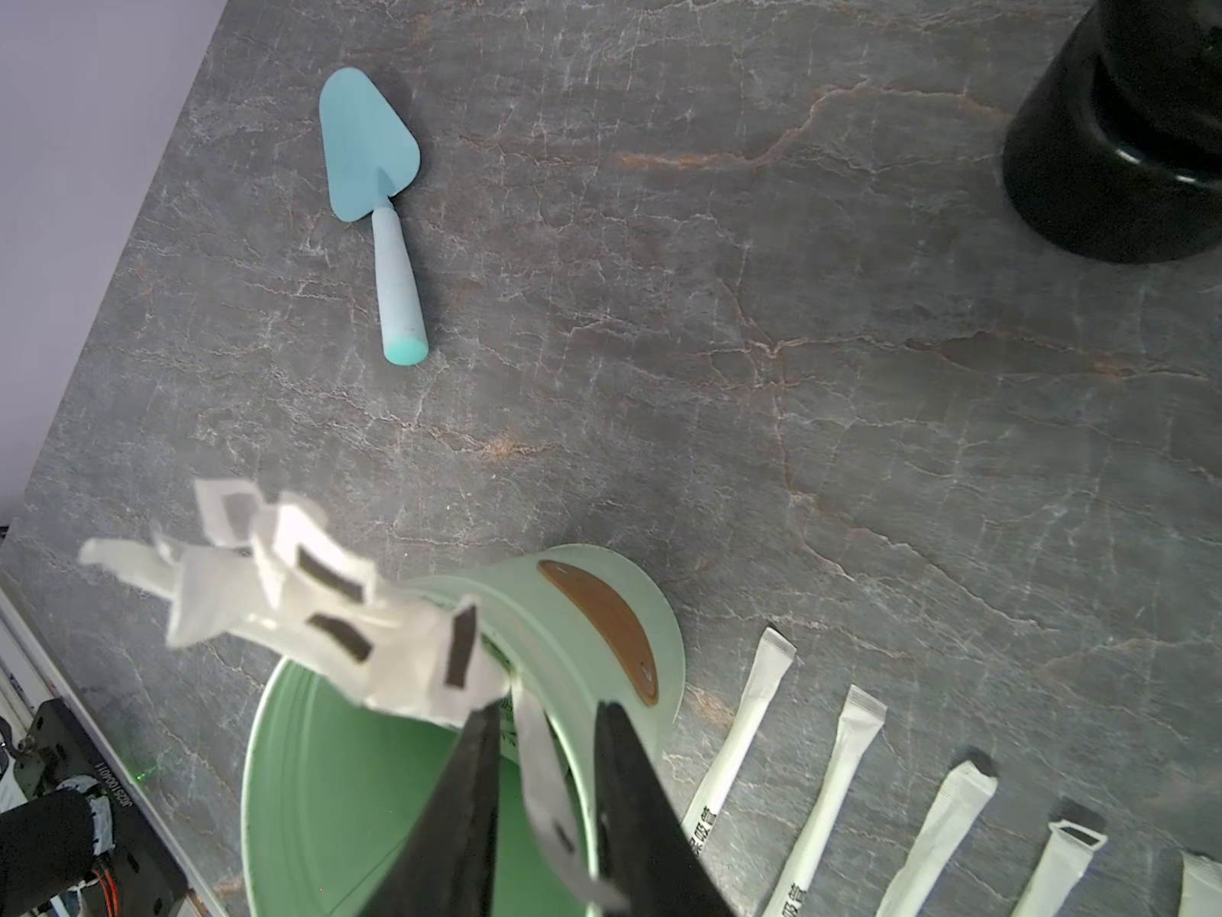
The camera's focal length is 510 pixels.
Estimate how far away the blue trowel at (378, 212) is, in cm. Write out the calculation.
Real size ≈ 19.3 cm
Edges: (361, 71), (398, 364)
Size in pixels = √((398 - 361)² + (364 - 71)²) = 295 px
Depth = focal length × real size / size in pixels = 510 × 19.3 / 295 = 33.4 cm
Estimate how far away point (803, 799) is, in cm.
22.6
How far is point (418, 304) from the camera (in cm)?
31.2
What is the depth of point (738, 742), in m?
0.233
